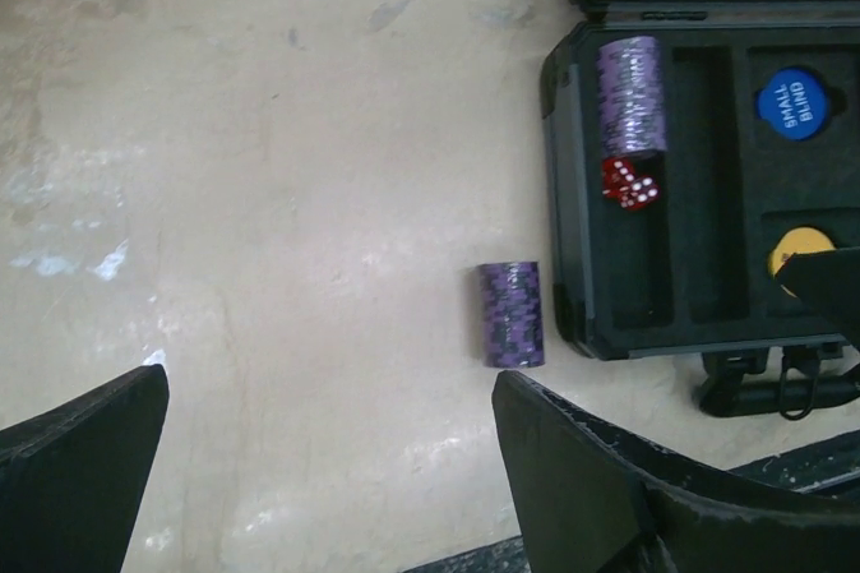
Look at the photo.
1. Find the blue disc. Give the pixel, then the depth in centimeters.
(793,102), 37 centimeters
